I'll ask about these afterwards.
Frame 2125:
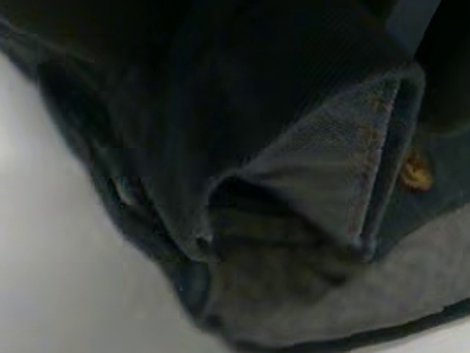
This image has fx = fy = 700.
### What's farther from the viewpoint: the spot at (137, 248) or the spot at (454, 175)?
spot at (454, 175)

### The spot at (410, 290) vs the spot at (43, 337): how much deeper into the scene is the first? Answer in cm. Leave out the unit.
4.3

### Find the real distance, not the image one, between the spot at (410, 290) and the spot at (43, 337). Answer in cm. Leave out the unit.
11.2

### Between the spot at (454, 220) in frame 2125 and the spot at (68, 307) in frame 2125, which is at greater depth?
spot at (454, 220) in frame 2125

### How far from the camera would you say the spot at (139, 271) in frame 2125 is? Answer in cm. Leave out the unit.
19.7

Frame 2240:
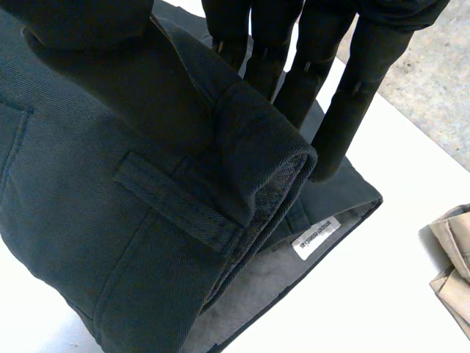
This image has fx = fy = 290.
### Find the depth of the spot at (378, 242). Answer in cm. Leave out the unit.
29.7

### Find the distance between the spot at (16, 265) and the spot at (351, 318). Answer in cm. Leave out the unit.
23.0

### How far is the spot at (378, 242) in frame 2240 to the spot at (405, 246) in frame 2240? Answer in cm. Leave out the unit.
4.3

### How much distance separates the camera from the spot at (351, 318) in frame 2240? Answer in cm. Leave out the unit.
22.4

